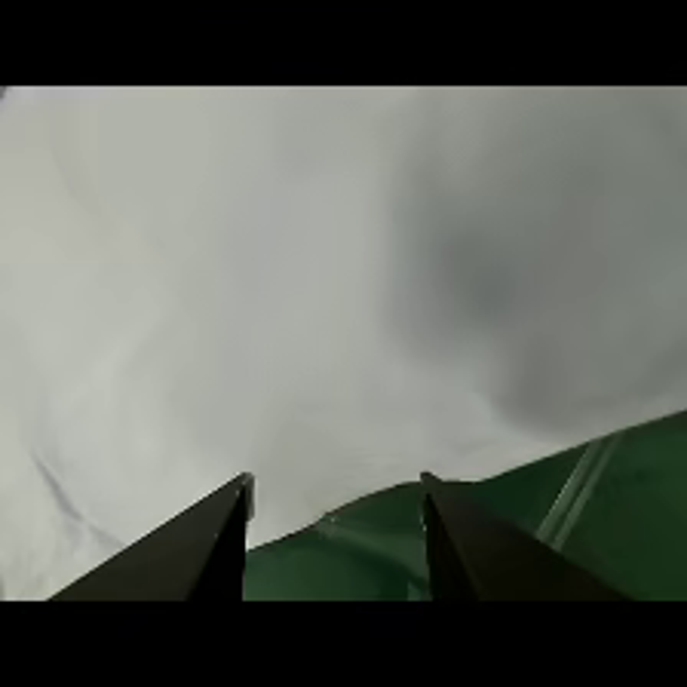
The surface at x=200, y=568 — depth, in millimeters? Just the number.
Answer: 150
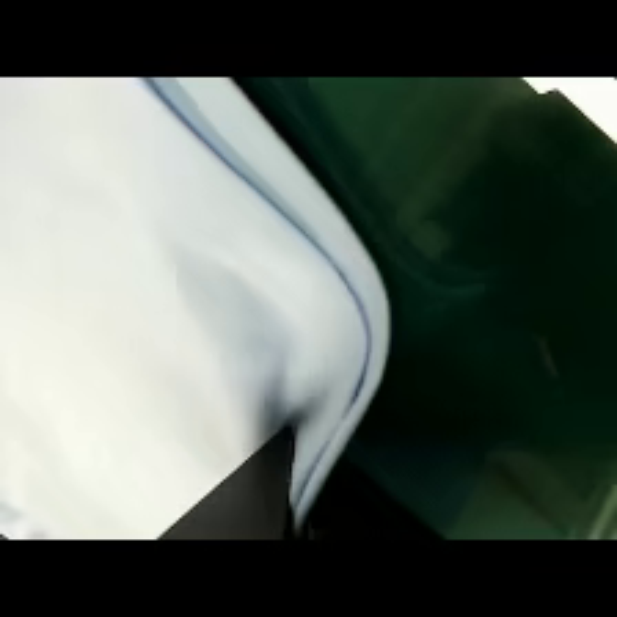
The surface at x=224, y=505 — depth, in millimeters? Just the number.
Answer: 141
